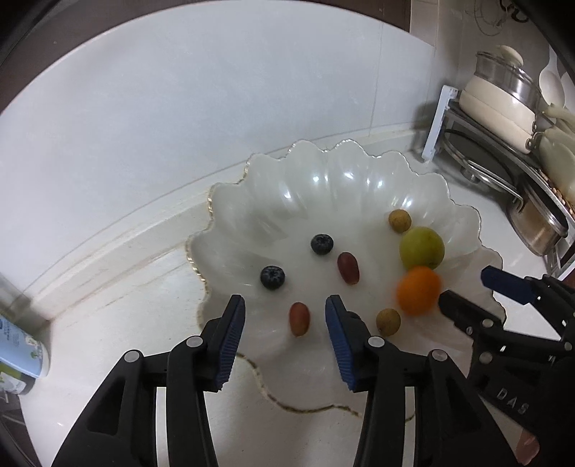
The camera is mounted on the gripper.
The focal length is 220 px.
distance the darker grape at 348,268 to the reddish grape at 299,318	66 mm
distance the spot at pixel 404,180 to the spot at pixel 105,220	346 mm
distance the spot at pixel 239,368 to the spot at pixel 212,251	101 mm
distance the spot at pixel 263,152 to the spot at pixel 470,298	271 mm
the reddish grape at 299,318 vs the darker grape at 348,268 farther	the darker grape
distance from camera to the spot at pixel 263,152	243 mm
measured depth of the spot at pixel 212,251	171 mm
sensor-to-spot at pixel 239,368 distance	162 mm
